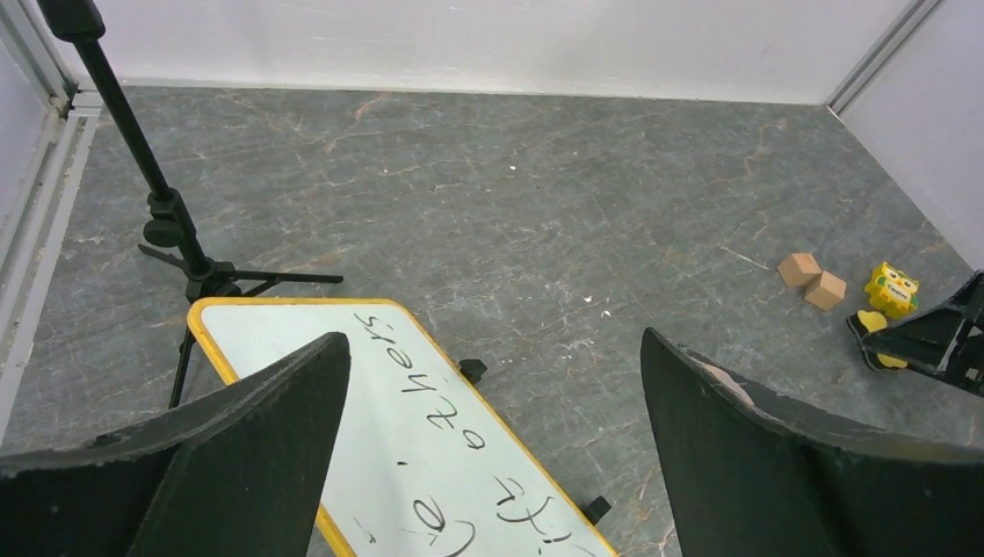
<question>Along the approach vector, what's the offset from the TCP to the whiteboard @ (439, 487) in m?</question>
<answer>Around 0.016 m forward.</answer>
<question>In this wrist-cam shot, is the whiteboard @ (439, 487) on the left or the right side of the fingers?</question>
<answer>Left.</answer>
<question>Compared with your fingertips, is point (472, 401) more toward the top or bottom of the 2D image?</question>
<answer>Point (472, 401) is nearer the bottom of the 2D image than the fingertips.</answer>
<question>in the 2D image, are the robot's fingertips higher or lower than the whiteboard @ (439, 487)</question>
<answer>In the 2D image, the robot's fingertips appear higher than the whiteboard @ (439, 487).</answer>
